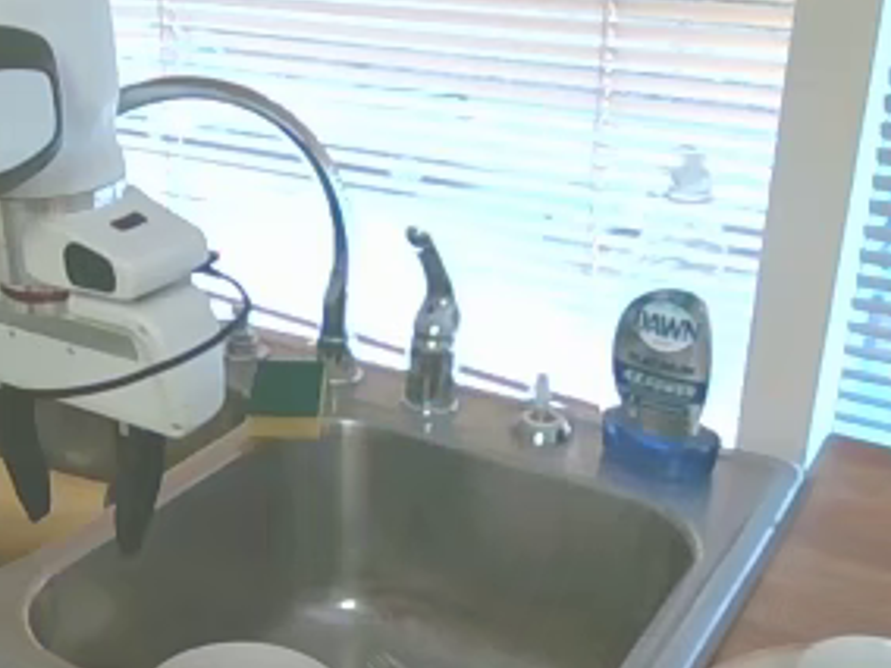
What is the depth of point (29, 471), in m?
0.755
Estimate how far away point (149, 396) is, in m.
0.641
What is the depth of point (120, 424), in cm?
67.5
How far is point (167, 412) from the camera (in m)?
0.635
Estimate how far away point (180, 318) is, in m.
0.626
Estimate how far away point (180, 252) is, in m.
0.625
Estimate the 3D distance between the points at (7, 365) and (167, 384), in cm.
12.6
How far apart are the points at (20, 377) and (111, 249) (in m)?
0.127
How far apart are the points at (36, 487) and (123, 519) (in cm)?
8.6
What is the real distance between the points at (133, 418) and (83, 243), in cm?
10.0
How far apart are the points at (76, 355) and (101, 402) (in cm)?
2.9
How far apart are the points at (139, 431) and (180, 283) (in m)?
0.090
